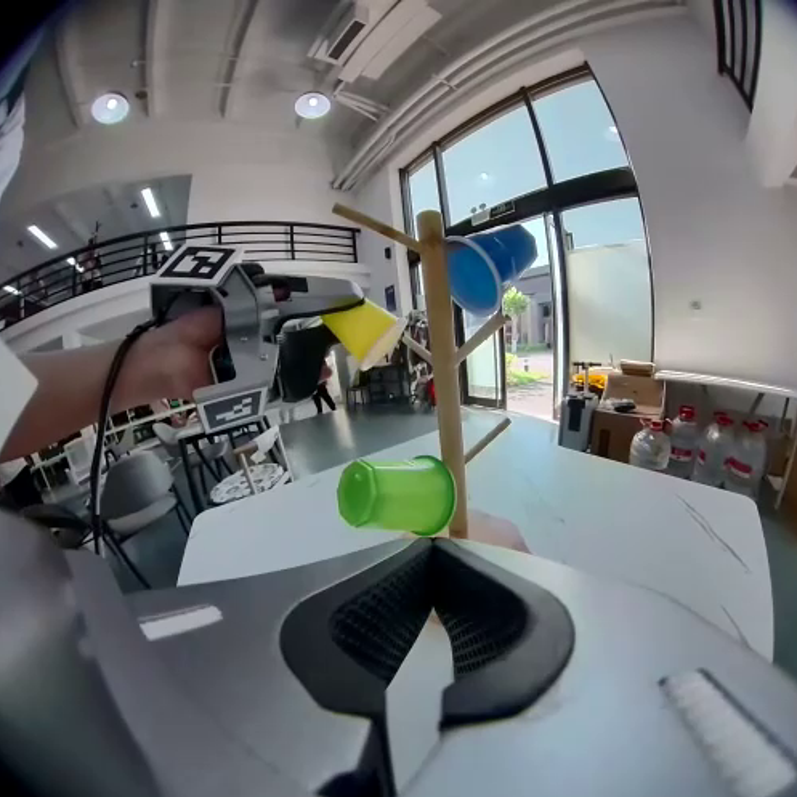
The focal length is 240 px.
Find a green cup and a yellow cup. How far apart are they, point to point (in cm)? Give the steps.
Green cup: pixel (395, 494), depth: about 16.6 cm
Yellow cup: pixel (364, 329), depth: about 22.6 cm
Offset across the image: about 14.7 cm
Depth offset = 22.6 - 16.6 = 6.0 cm
Total distance = sqrt(offset across the image^2 + depth offset^2) = sqrt(14.7^2 + 6.0^2) = 15.9 cm
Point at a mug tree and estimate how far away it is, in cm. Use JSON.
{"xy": [440, 371], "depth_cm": 19.5}
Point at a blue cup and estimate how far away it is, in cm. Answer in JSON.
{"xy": [488, 265], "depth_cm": 16.4}
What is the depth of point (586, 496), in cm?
33.9
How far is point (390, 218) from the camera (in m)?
3.585
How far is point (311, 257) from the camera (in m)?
3.869
